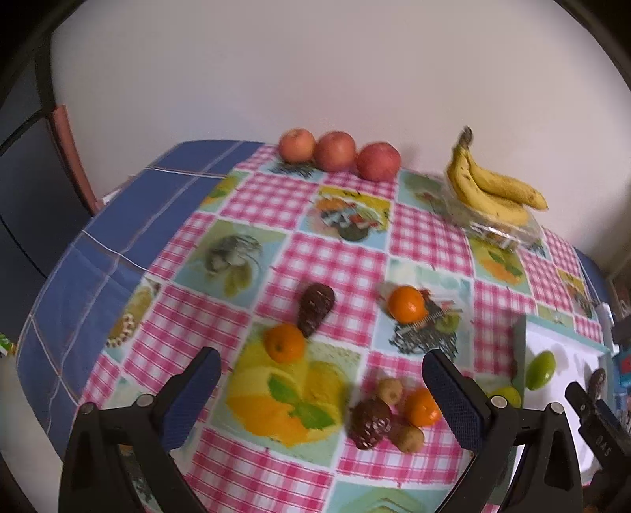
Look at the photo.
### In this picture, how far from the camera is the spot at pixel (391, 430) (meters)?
About 0.179 meters.

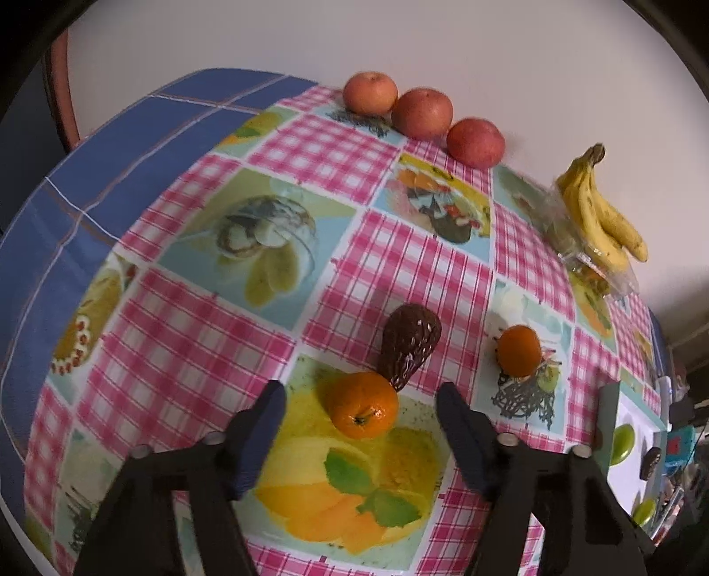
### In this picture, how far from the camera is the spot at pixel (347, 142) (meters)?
About 0.246 meters.

